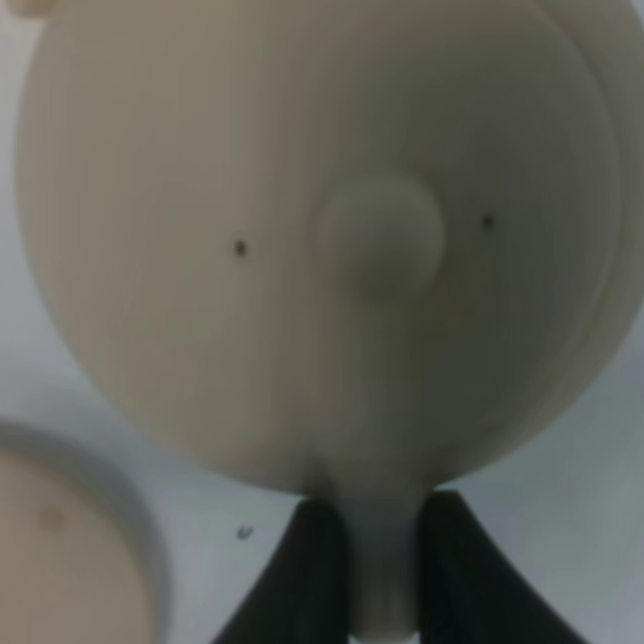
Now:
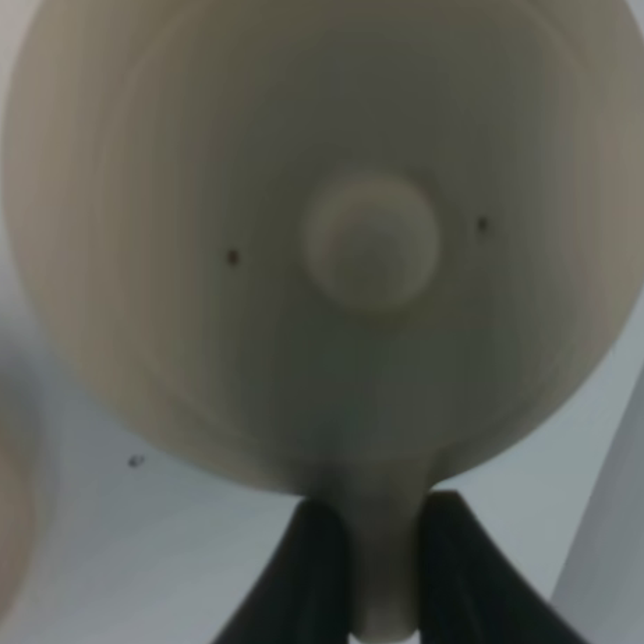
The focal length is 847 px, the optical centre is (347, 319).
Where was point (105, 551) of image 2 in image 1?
hidden
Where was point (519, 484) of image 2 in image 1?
out of view
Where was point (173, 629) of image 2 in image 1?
out of view
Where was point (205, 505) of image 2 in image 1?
hidden
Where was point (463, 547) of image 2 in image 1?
on the gripper
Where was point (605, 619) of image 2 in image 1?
out of view
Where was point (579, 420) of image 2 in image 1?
out of view
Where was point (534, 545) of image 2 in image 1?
out of view
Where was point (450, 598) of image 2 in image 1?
on the gripper
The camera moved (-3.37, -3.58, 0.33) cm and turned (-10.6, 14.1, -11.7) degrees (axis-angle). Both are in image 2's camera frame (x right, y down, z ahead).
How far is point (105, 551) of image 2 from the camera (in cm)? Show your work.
Same point in image 1: hidden, so can't triangulate
Depth: about 23.0 cm
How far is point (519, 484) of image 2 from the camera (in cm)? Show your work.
Same point in image 1: out of view, so can't triangulate
Depth: about 32.5 cm
